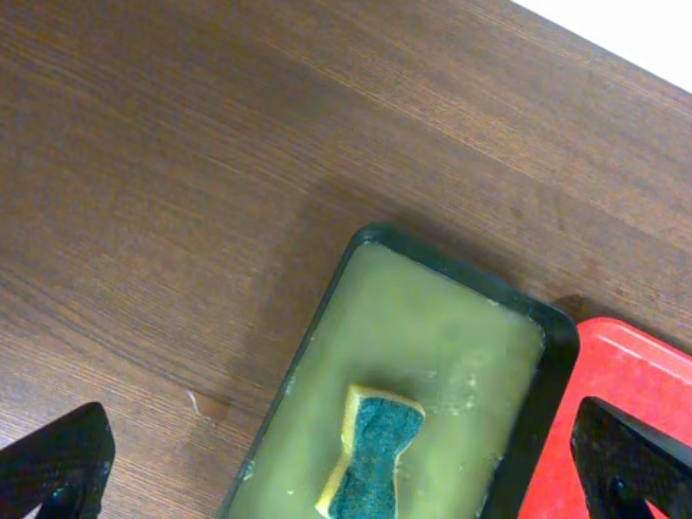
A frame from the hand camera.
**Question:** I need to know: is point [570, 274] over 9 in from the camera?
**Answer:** Yes

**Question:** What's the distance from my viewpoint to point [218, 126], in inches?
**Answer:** 14.5 in

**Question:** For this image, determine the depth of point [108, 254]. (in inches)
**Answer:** 13.5 in

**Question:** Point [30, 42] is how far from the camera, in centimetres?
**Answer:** 35.8 cm

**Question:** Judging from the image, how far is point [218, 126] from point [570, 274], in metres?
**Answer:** 0.313 m

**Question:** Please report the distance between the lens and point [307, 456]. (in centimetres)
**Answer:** 33.9 cm

